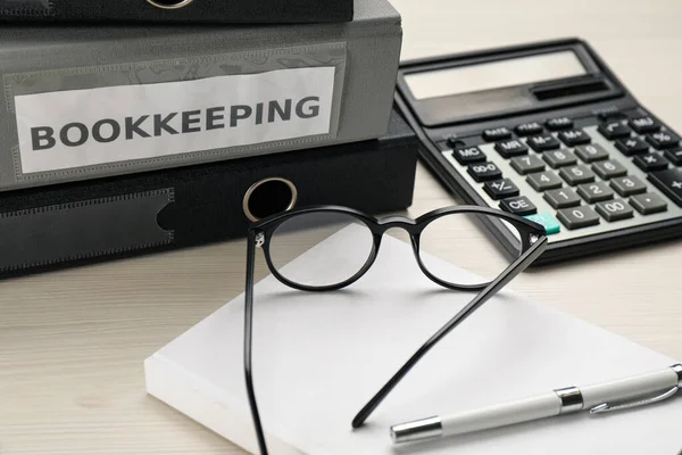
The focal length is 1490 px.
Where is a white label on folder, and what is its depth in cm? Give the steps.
Pixel: (172, 118)
Edges: (19, 134), (331, 98)
Apparent size = √((331 − 19)² + (134 − 98)²) = 314 px
Physical size ≈ 13.0 cm
Distance = focal length × physical size / apparent size = 1490 × 13.0 / 314 = 61.7 cm
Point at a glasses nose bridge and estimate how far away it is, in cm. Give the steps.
Pixel: (398, 224)
Edges: (379, 222), (416, 224)
Apparent size = √((416 − 379)² + (224 − 222)²) = 37 px
Physical size ≈ 1.6 cm
Distance = focal length × physical size / apparent size = 1490 × 1.6 / 37 = 64.4 cm
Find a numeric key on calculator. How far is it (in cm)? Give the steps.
Pixel: (577, 217)
Edges: (557, 216), (598, 217)
Apparent size = √((598 − 557)² + (217 − 216)²) = 41 px
Physical size ≈ 1.8 cm
Distance = focal length × physical size / apparent size = 1490 × 1.8 / 41 = 65.4 cm
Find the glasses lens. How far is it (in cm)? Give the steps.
Pixel: (315, 233)
Edges: (269, 253), (373, 243)
Apparent size = √((373 − 269)² + (253 − 243)²) = 104 px
Physical size ≈ 4.5 cm
Distance = focal length × physical size / apparent size = 1490 × 4.5 / 104 = 64.5 cm
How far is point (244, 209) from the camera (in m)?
0.656
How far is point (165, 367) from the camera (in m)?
0.567
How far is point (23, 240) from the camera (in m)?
0.618
